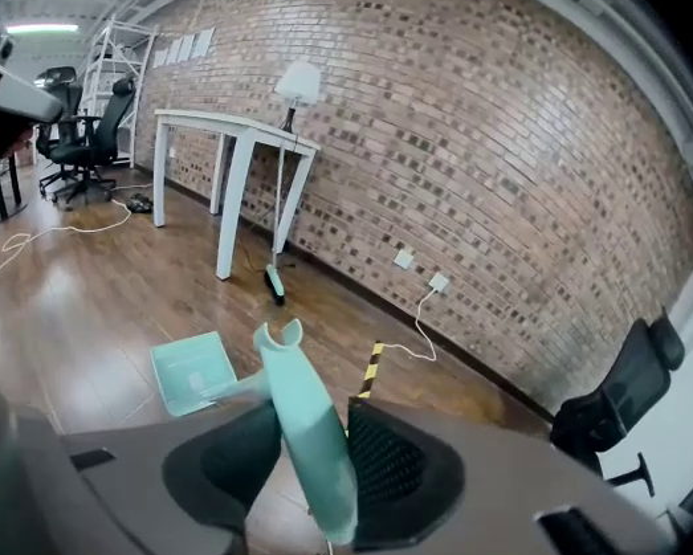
i need the depth for the spot at 359,223
1. 1174 mm 2. 656 mm 3. 367 mm
1
From the camera, how far is the spot at 398,248?
1. 4456 mm 2. 2273 mm 3. 1160 mm
3
Which has the lower depth value, the spot at 370,167 or the spot at 206,290?
1. the spot at 206,290 2. the spot at 370,167
1
